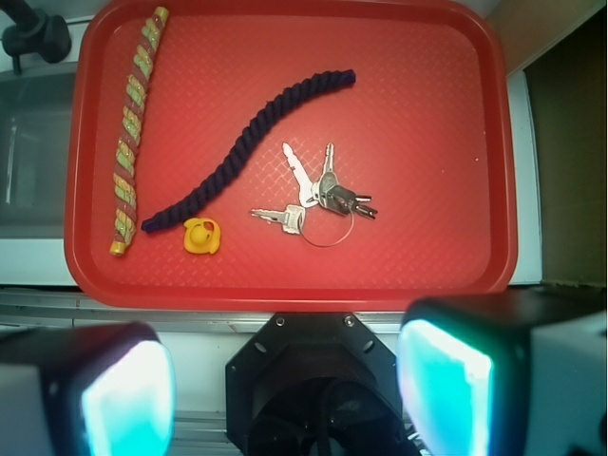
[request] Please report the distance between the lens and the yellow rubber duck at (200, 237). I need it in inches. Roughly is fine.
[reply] 10 inches.
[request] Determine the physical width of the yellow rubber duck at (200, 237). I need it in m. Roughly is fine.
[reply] 0.03 meters.
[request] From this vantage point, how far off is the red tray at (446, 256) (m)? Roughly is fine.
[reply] 0.28 meters.
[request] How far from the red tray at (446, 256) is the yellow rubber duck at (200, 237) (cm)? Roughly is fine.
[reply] 22 centimeters.
